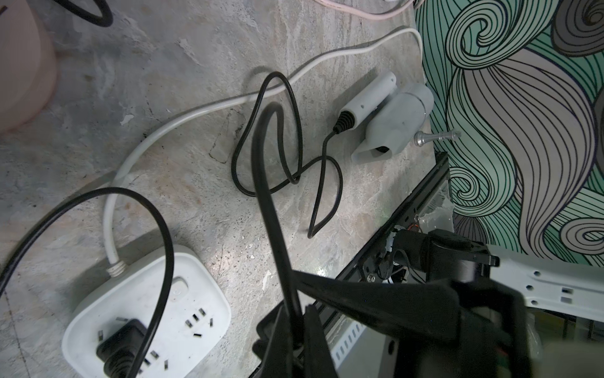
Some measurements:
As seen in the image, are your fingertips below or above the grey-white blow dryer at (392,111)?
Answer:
below
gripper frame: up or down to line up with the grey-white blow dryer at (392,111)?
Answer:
up
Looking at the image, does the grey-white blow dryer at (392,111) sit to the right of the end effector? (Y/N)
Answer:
Y
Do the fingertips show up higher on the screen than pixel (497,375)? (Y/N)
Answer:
Y
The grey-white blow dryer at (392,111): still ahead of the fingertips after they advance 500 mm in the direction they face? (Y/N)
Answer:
N
